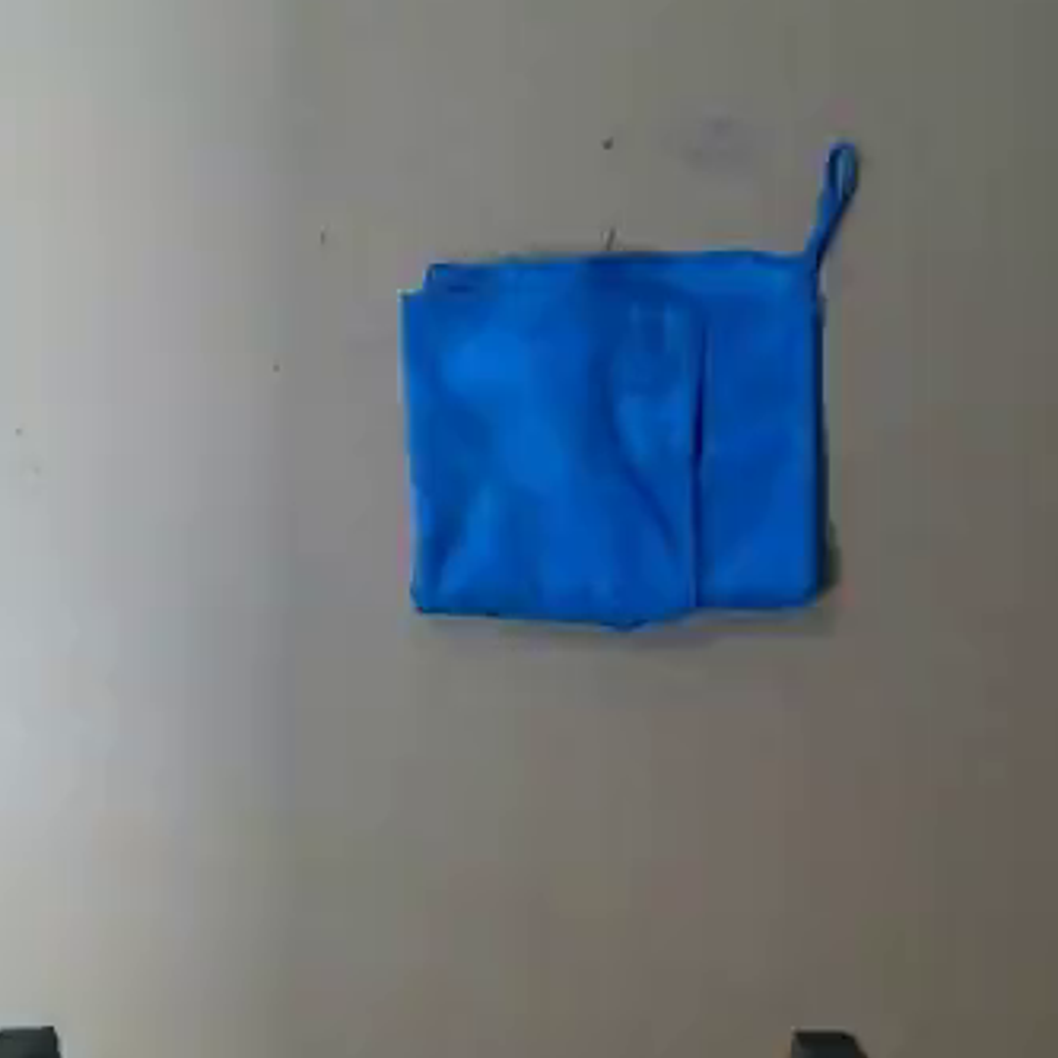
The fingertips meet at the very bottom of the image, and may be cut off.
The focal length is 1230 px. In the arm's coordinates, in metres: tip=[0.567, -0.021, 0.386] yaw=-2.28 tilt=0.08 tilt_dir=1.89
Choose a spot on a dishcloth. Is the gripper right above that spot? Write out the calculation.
Dishcloth: pixel (611, 446)
Going straight down, the gripper lands at: (521, 582)
Offset right in the picture ~ 0.037 m
Offset up in the picture ~ 0.057 m
Picture right, in the arm's axes = (cos(yaw), sin(yaw)) = (cos(-2.28), sin(-2.28)) = (-0.651, -0.759)
Picture up, in the arm's axes = (-sin(yaw), cos(yaw)) = (0.759, -0.651)
Move = offset right * picture right + offset up * picture up = 0.037 * (-0.651, -0.759) + 0.057 * (0.759, -0.651) = (0.019, -0.065) m
New position = tip + move = (0.567, -0.021) + (0.019, -0.065) = (0.586, -0.086) m
Distance to move = sqrt(0.019**2 + (-0.065)**2) = 0.068 m
Lined up (within 0.02 m)? 0.068 >= 0.02, so no
